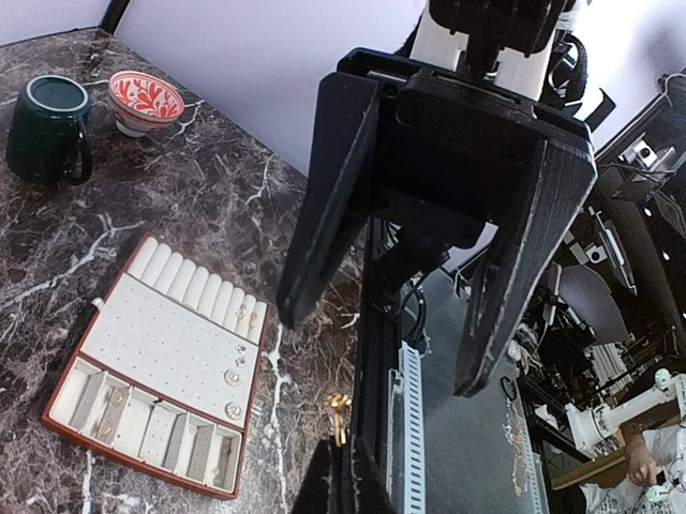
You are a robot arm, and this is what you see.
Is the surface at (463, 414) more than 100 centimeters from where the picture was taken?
no
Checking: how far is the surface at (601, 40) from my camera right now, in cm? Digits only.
51.2
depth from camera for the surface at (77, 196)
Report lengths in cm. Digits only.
32.2
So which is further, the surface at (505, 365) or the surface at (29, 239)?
surface at (505, 365)
